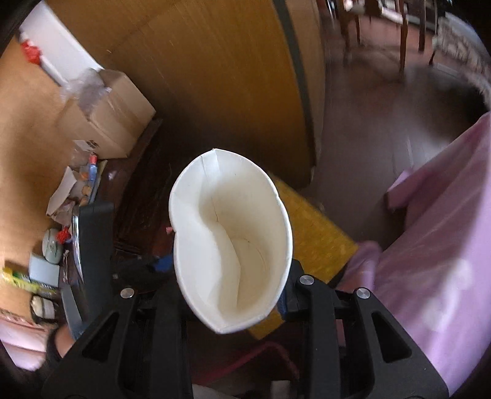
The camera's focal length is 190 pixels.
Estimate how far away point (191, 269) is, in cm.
7.4
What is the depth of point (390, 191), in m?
0.529
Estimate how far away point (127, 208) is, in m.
0.433
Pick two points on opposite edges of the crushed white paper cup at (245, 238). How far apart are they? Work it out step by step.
True size ≈ 5.1 cm
Edges: (173, 246), (292, 234)
Apparent size = √((292 - 173)² + (246 - 234)²) = 120 px
